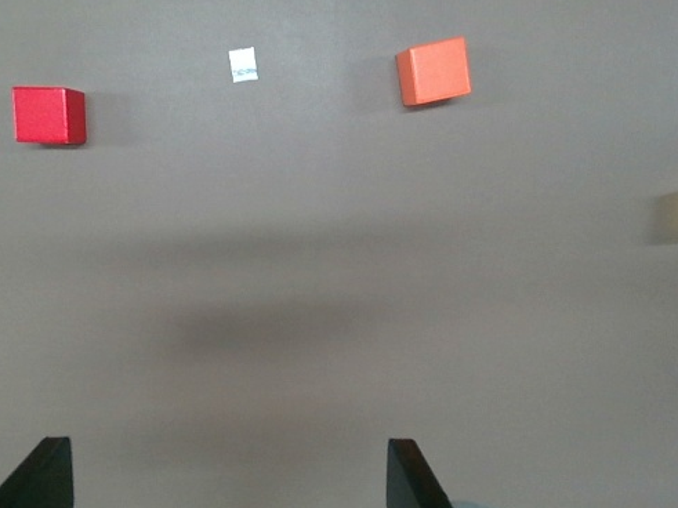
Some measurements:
Q: Scanning the photo from left to right, which object comes up first: the orange block near column 434, row 69 or the red block near column 47, row 112?
A: the red block
Q: Scanning the image from left to right, would you reach the orange block near column 434, row 69 before or after the gripper?
A: after
